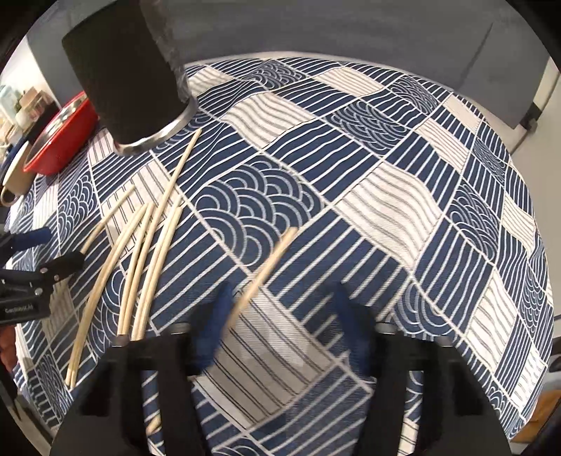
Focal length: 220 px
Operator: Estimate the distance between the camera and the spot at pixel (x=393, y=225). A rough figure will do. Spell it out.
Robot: Fourteen centimetres
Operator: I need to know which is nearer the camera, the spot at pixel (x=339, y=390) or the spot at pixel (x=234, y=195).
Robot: The spot at pixel (x=339, y=390)
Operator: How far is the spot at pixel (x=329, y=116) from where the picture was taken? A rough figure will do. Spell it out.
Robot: Nineteen centimetres
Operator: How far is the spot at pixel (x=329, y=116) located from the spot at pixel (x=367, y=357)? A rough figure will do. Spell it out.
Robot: Twenty-one centimetres
